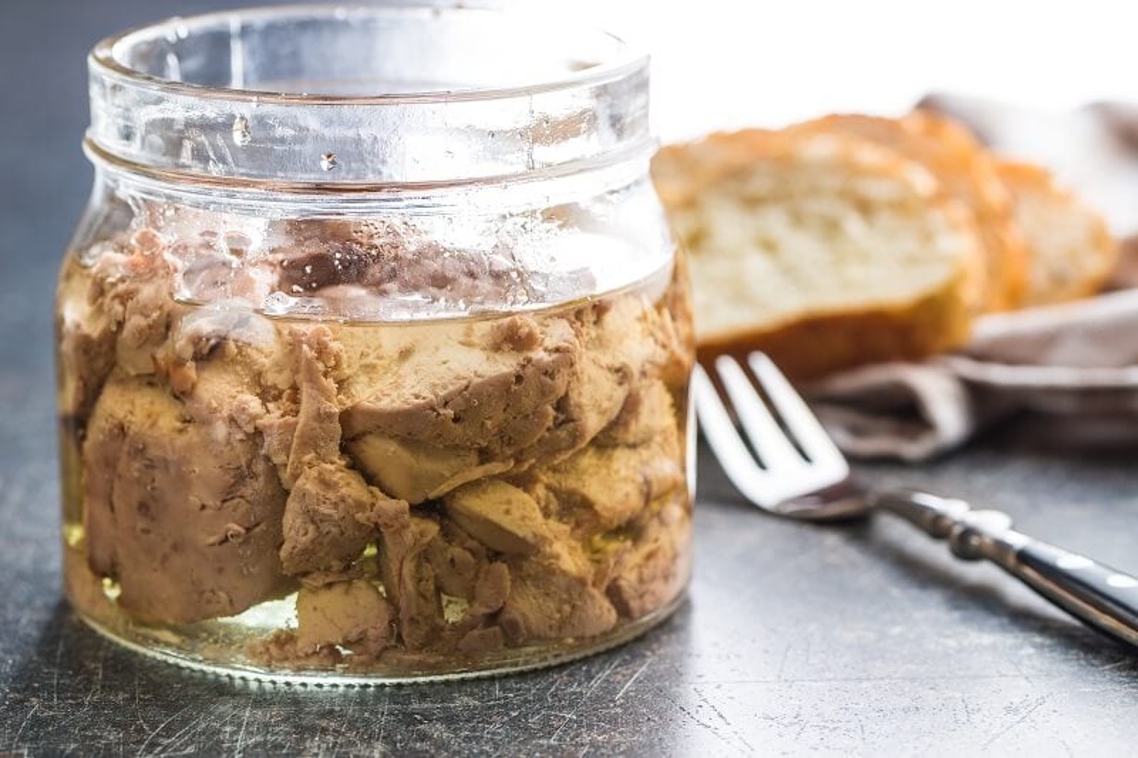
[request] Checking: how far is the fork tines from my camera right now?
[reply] 45.0 cm
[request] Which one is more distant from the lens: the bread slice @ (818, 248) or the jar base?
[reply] the bread slice
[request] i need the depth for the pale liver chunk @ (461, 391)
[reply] 35.7 cm
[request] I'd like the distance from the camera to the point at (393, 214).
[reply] 36.4 cm
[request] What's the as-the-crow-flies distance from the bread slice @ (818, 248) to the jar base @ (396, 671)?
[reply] 16.5 cm
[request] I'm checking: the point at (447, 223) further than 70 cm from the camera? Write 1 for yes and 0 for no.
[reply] 0
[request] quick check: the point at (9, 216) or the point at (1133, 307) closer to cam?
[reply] the point at (1133, 307)
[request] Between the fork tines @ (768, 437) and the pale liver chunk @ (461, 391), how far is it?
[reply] 10.5 cm
